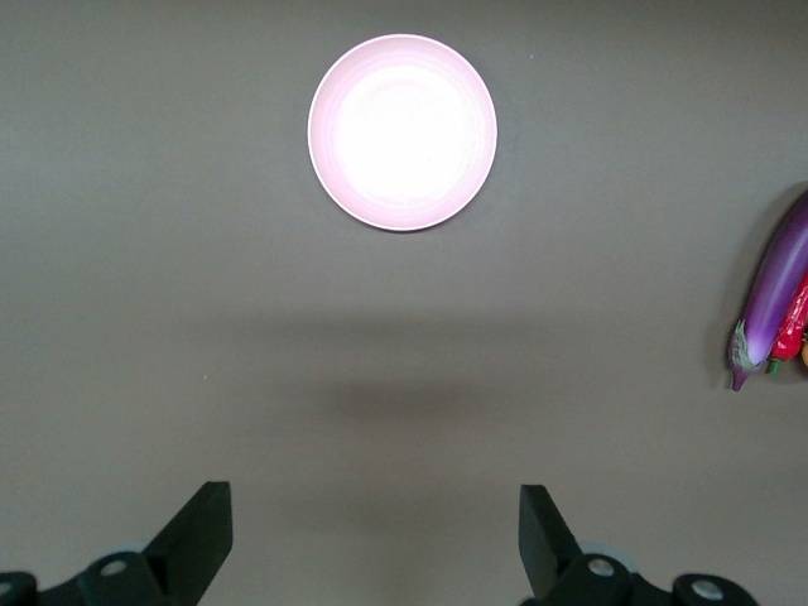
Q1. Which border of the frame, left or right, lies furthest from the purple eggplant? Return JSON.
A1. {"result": "left"}

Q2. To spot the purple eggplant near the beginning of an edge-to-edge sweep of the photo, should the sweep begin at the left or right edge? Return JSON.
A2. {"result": "right"}

